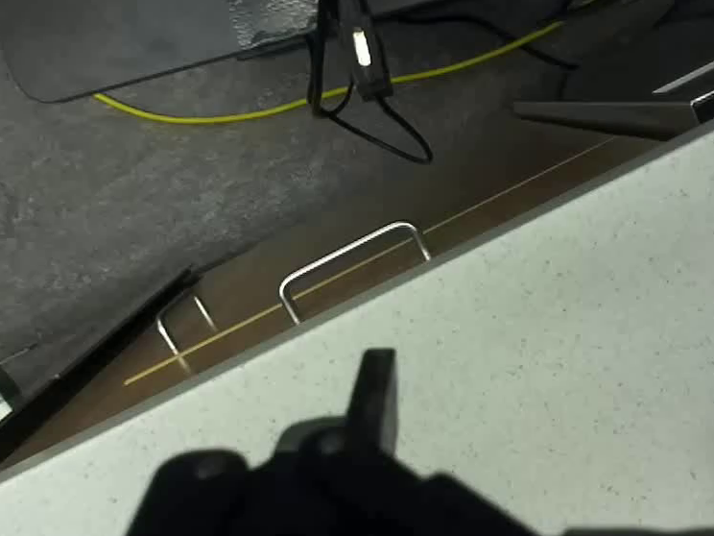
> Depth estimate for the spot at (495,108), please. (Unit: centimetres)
128.9 cm.
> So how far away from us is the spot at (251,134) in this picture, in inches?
52.6 in.
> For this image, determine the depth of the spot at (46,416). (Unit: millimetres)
667 mm.
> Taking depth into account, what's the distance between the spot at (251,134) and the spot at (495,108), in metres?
0.452 m.
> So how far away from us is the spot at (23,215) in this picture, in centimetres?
140.1 cm.
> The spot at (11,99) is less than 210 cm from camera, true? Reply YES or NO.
YES.
